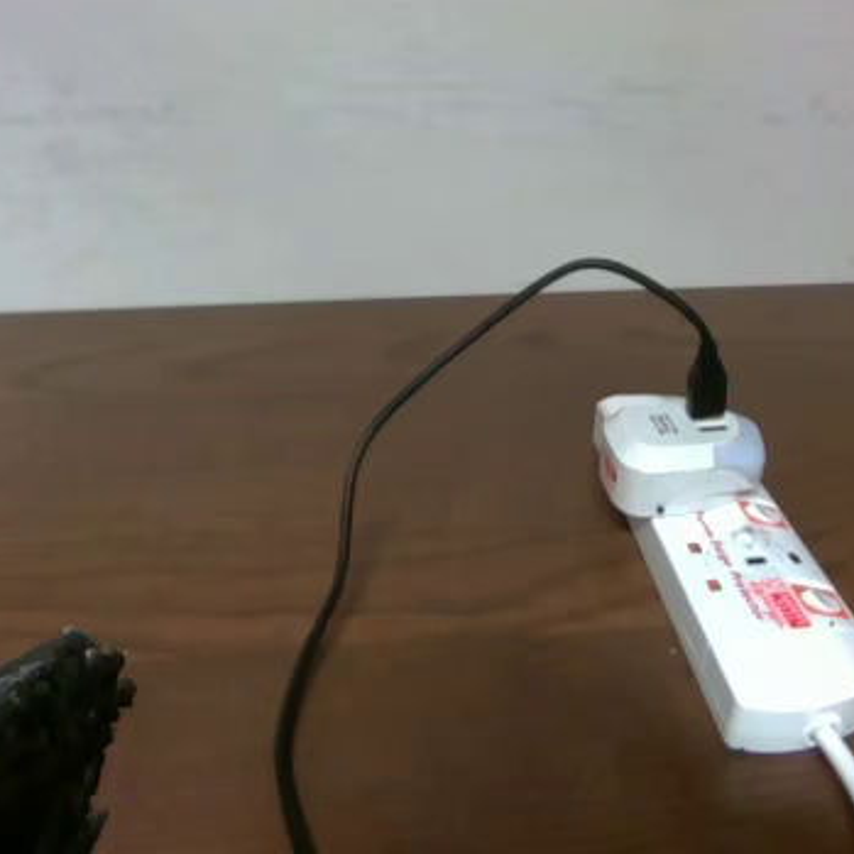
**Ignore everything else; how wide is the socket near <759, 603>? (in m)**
0.064

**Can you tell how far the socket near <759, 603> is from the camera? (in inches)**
11.9

